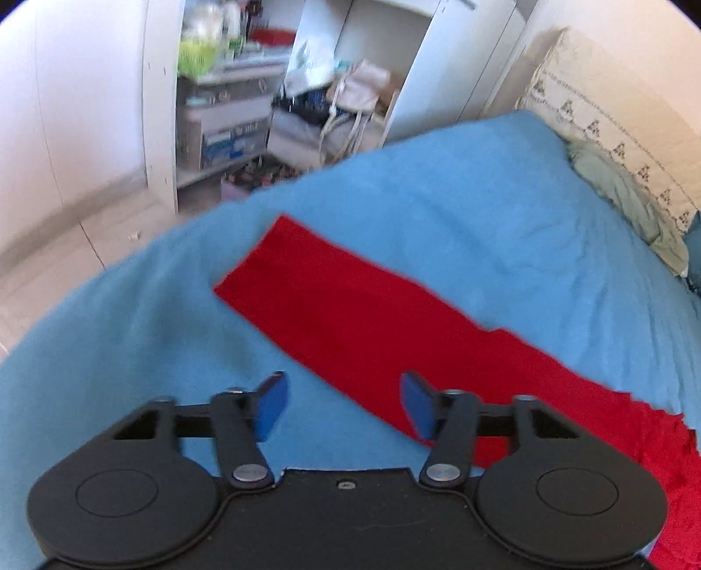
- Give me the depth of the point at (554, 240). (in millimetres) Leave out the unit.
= 412
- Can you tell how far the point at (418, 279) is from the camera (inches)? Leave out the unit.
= 10.0
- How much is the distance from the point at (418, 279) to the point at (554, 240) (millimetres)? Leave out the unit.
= 308
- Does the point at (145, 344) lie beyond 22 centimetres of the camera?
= no
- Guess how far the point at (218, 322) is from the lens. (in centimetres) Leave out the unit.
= 18.2
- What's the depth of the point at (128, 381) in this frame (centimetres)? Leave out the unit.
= 14.3
